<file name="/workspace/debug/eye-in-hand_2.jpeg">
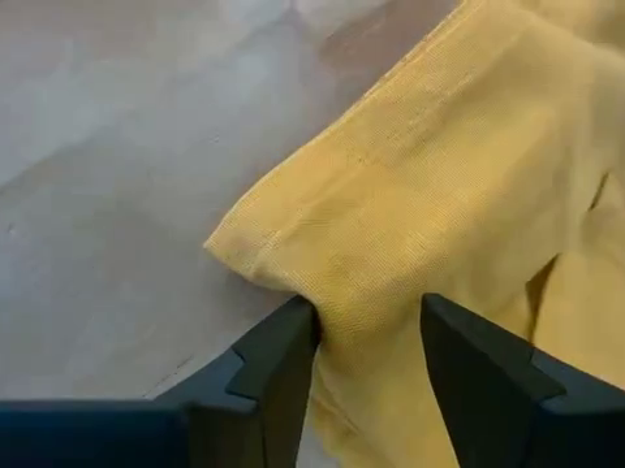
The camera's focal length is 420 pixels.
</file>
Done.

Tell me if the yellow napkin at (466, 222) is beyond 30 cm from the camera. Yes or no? no
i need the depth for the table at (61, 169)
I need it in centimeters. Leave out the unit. 10.3
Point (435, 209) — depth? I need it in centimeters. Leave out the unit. 12.1
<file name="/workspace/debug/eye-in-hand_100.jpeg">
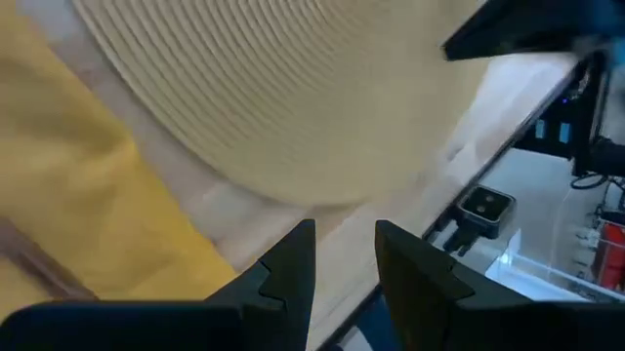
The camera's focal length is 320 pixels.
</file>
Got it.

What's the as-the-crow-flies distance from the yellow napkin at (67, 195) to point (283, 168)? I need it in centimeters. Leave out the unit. 11.2
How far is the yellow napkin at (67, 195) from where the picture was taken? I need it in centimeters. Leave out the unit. 13.4
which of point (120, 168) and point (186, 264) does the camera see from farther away point (186, 264)
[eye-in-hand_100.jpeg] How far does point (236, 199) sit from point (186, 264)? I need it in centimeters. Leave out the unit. 4.6
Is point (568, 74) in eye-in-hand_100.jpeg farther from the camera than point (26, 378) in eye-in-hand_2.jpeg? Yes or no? yes
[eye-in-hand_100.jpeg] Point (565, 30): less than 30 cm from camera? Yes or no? yes
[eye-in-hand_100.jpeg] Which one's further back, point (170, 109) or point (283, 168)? point (283, 168)
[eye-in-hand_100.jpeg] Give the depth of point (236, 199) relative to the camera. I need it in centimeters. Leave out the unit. 19.1
